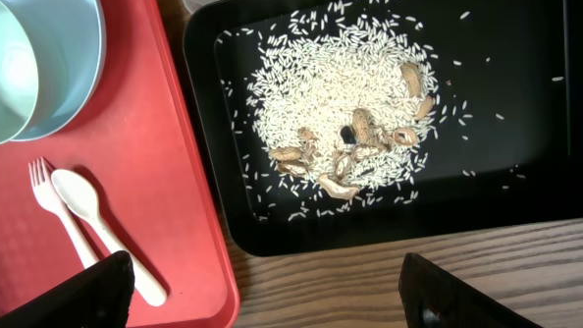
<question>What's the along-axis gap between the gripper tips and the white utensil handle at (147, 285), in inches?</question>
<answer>5.8 inches.</answer>
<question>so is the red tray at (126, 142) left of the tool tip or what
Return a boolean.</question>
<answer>True</answer>
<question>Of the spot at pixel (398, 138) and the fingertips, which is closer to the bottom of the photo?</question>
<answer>The fingertips.</answer>
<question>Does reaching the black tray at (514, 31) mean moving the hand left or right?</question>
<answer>Right.</answer>
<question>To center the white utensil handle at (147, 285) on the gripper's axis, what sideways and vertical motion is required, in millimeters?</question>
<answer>113 millimeters to the left, then 170 millimeters down.</answer>
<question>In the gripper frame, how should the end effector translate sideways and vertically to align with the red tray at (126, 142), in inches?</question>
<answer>4.9 inches to the left, then 1.6 inches down.</answer>
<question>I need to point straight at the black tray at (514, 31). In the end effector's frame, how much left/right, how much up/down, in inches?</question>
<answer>6.8 inches to the right, then 2.2 inches up.</answer>
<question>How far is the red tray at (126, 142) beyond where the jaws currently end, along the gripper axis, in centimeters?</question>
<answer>18.7 centimeters.</answer>
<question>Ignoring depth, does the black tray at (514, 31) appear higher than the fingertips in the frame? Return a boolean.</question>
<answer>True.</answer>
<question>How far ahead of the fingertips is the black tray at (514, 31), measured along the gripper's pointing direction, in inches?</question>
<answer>6.5 inches.</answer>
